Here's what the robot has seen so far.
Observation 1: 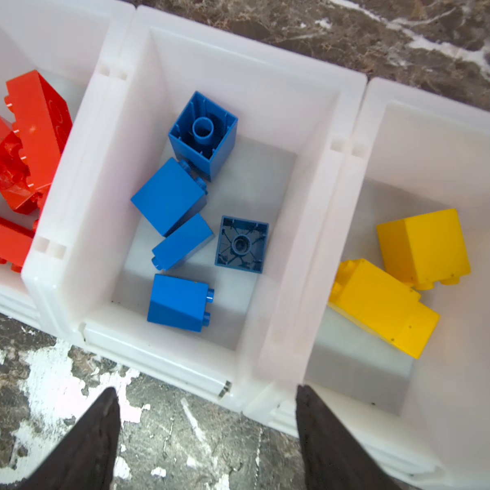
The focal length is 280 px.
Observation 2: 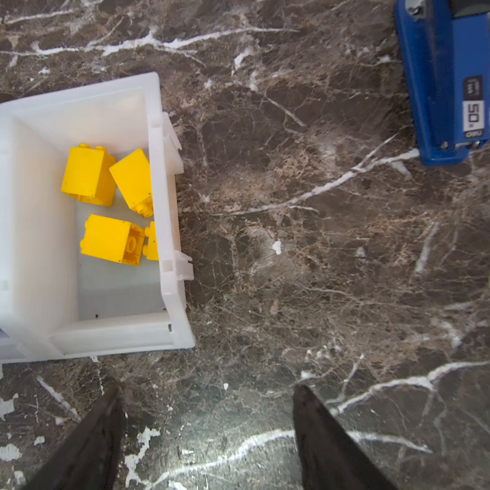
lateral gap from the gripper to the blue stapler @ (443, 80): 18.2cm right
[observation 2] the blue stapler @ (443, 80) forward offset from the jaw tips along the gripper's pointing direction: 17.4cm
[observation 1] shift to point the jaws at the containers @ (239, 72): 2.0cm right; 9.8cm up
